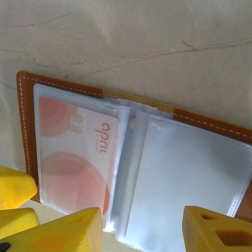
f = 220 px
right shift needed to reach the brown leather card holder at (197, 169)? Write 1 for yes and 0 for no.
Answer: 1
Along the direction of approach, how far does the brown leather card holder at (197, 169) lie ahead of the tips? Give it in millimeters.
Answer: 26
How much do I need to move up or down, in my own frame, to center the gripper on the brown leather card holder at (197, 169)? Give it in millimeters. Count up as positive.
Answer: 7
